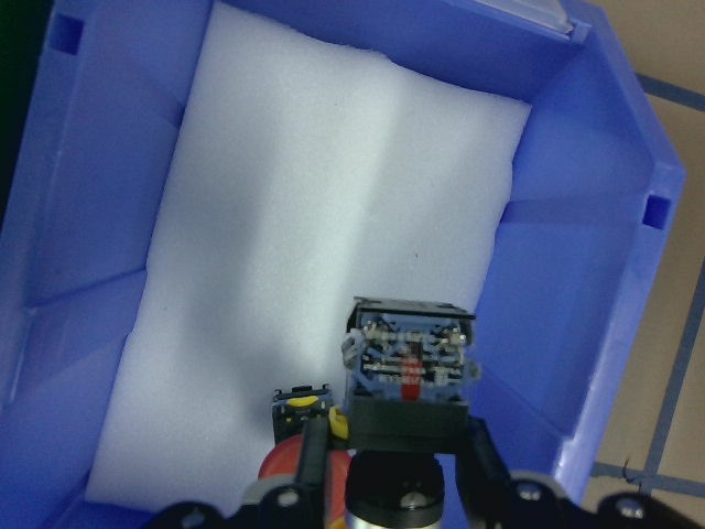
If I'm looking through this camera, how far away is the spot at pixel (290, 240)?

The spot at pixel (290, 240) sits about 10.4 inches away.

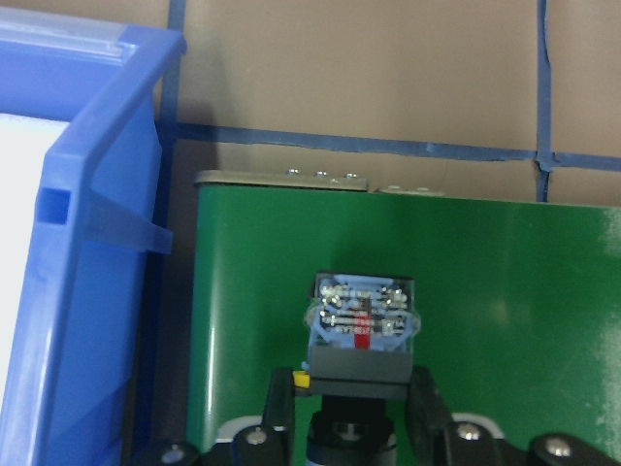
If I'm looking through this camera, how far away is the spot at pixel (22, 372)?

The spot at pixel (22, 372) sits about 4.9 inches away.

